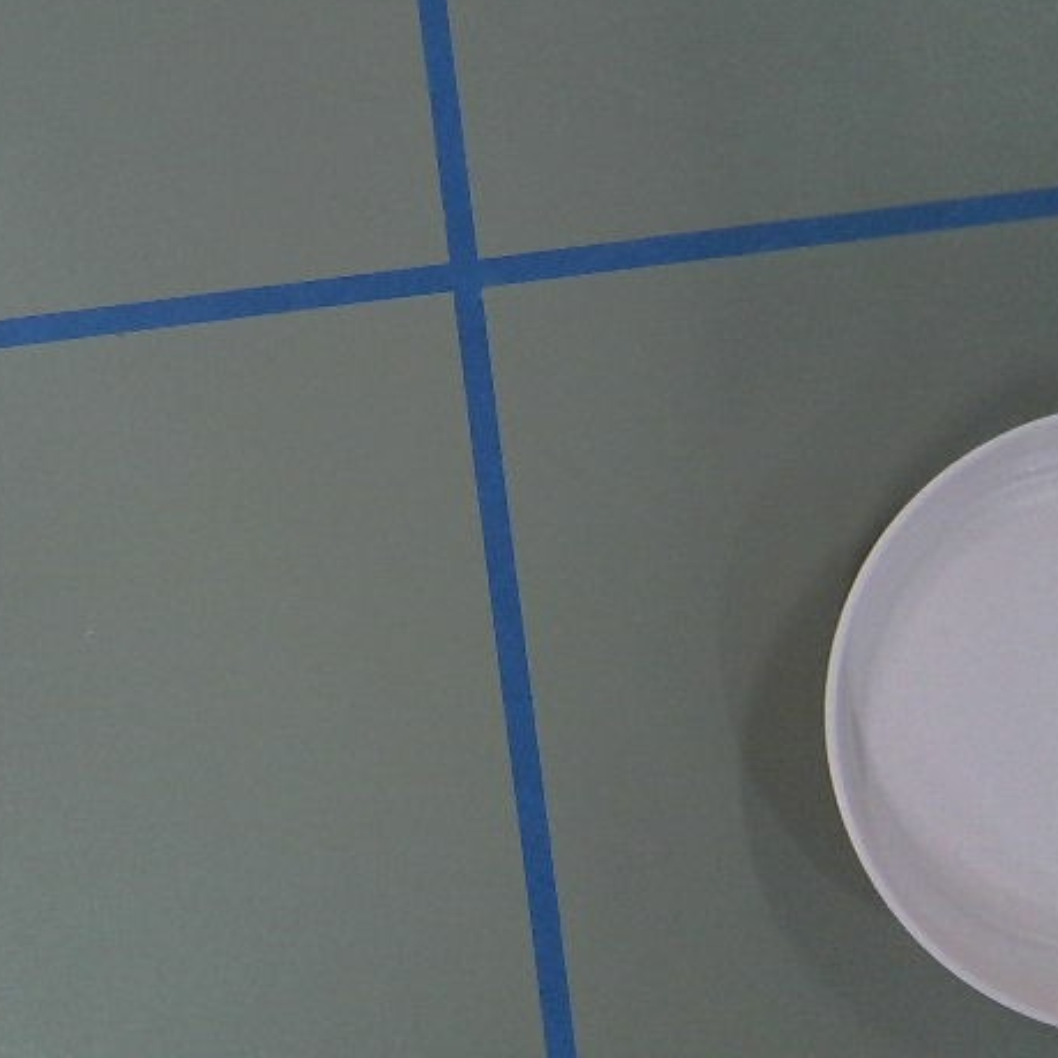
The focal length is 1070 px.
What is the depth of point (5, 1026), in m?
0.374
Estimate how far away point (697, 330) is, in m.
0.371
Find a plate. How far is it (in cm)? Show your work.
Pixel: (969, 660)
Edge pixels: (968, 455), (968, 983)
Span in the image = 983 - 455 = 528 px
True span ~ 16.7 cm
Depth = focal length * true span / span in the image = 1070 * 16.7 / 528 = 33.8 cm
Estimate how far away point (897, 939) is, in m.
0.361
